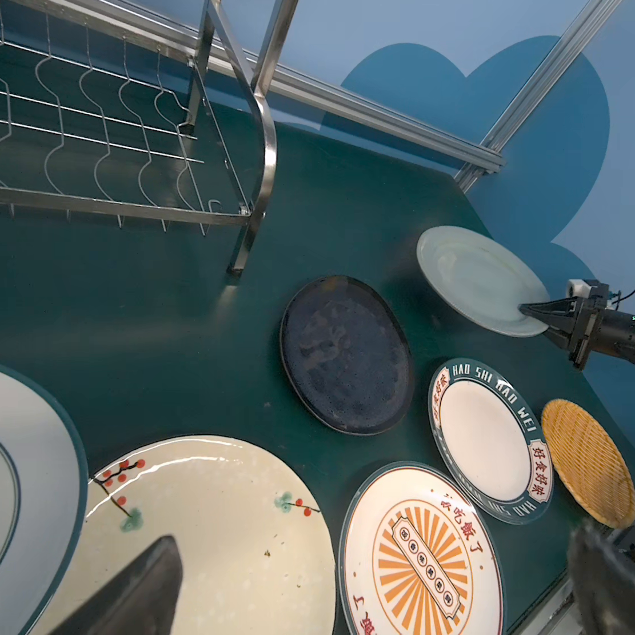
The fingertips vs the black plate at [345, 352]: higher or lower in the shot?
lower
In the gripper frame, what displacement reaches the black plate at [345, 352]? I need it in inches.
left 1.0 inches, down 5.0 inches and forward 12.0 inches
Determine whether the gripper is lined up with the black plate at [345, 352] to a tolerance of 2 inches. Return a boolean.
false
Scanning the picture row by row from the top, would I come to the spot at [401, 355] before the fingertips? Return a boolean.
true
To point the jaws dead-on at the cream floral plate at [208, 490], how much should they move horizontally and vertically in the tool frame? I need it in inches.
left 4.7 inches and down 5.5 inches
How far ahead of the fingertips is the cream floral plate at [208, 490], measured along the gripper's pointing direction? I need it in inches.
around 5.6 inches
